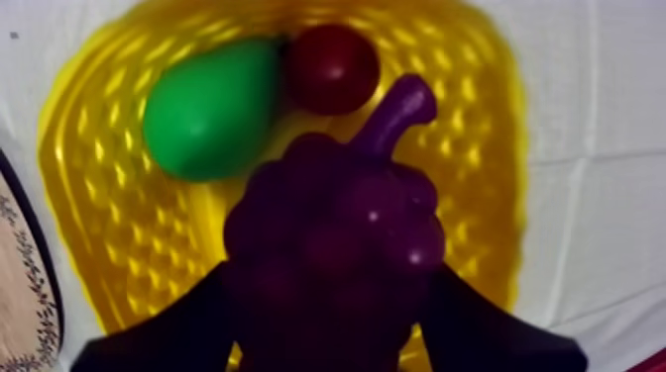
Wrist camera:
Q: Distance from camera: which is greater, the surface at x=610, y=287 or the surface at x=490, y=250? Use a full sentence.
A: As for the surface at x=610, y=287 and the surface at x=490, y=250, the farther away is the surface at x=610, y=287.
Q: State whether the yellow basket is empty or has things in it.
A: Has things in it
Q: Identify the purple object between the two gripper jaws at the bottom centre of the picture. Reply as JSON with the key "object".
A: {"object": "toy bunch of grapes"}
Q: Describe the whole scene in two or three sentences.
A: A yellow basket with a textured surface sits on a white cloth. Inside or above it are a green pear-shaped fruit, a round dark red fruit and a purple bunch of grapes, all looking like toys. The dark jaws of a gripper reach in from the bottom edge on either side of the grapes.
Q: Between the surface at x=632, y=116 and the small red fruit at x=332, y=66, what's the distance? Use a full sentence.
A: The distance separating the surface at x=632, y=116 and the small red fruit at x=332, y=66 is roughly 10.2 in.
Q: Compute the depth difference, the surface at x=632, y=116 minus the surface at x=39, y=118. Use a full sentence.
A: The depth gap between the surface at x=39, y=118 and the farther surface at x=632, y=116 is 1.9 in.
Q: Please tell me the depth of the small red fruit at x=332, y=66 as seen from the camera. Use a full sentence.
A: The z-distance from the camera to the small red fruit at x=332, y=66 is 6.8 in.
